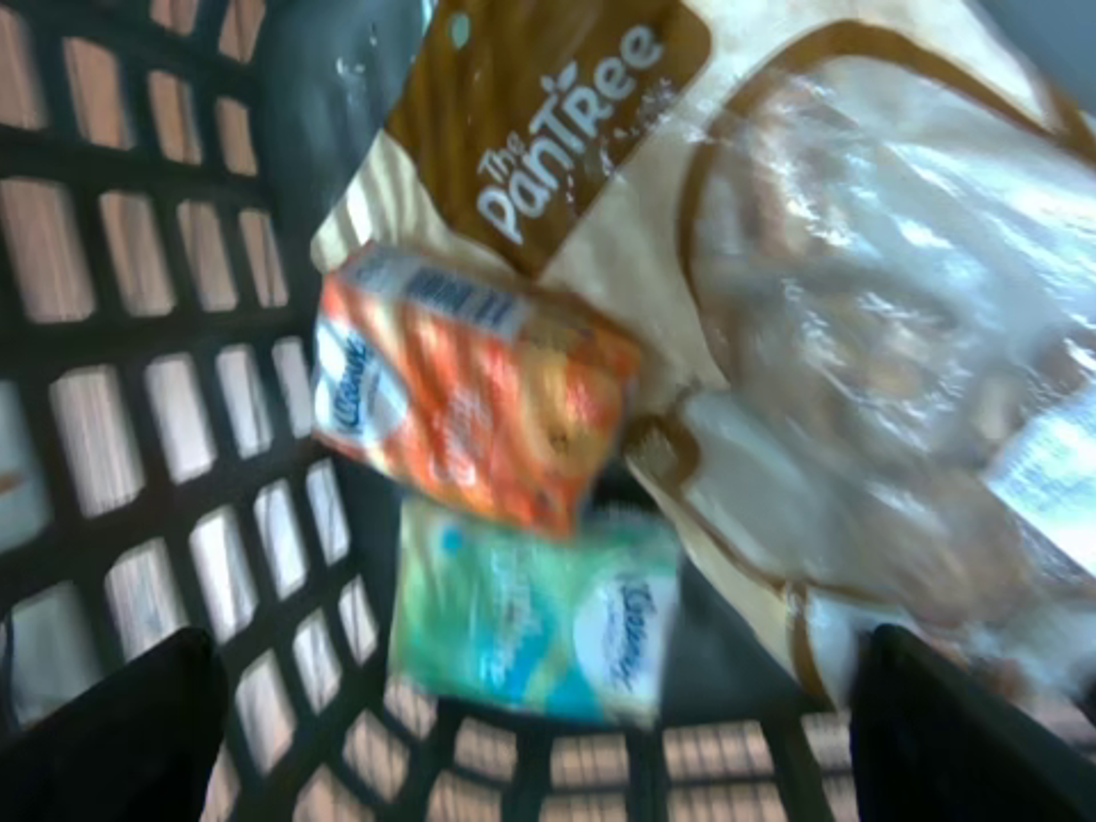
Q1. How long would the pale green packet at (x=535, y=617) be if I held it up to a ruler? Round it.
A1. It measures roughly 3in.

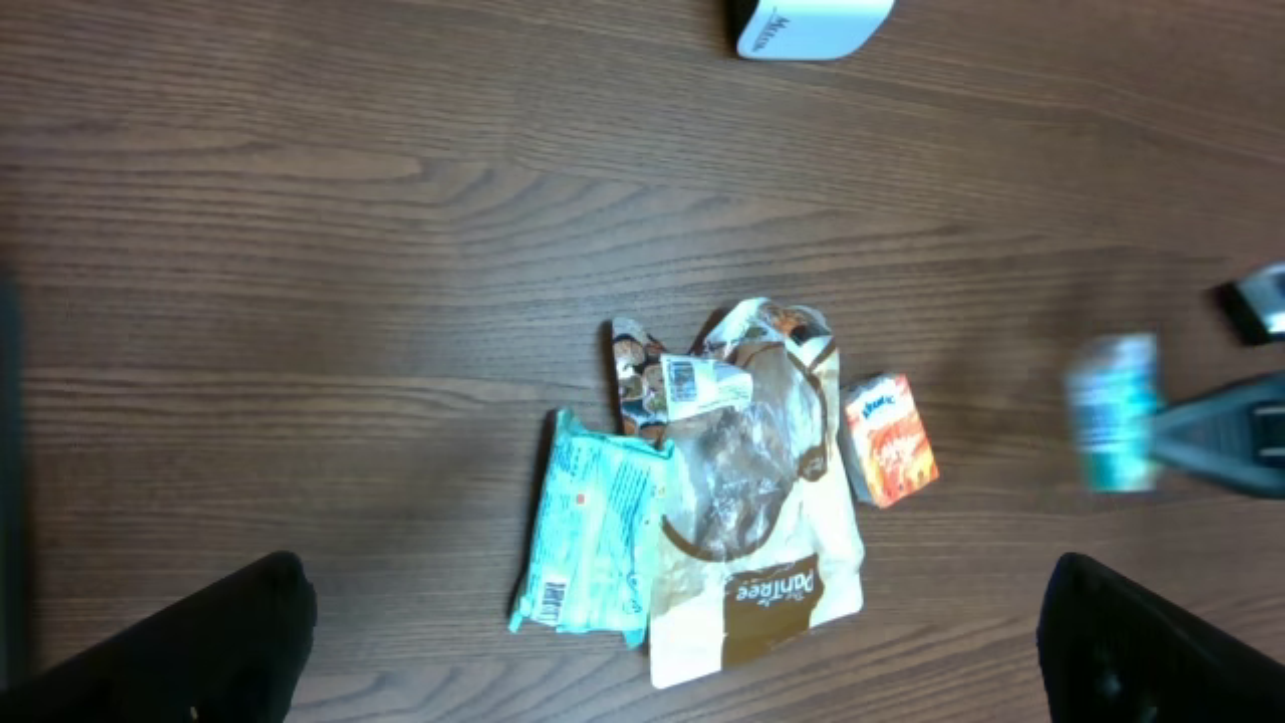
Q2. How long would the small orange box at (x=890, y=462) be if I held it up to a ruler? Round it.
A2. It measures roughly 3in.

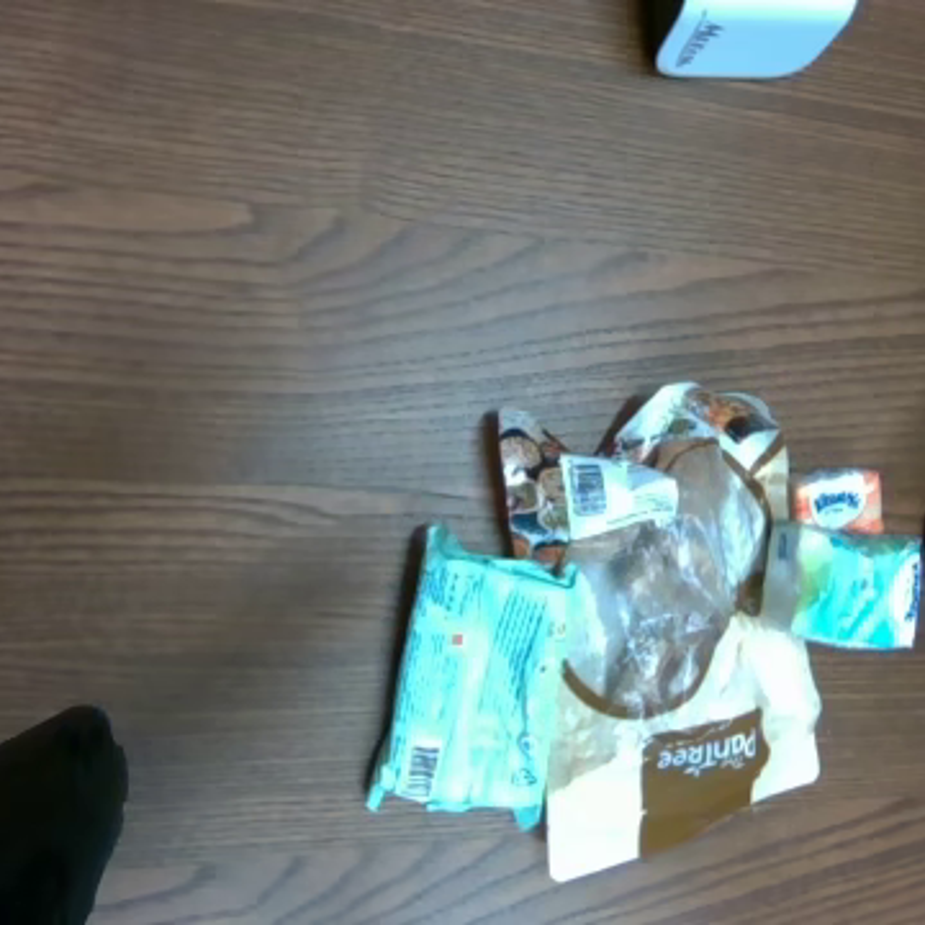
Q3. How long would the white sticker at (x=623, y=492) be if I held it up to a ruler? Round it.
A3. It measures roughly 2in.

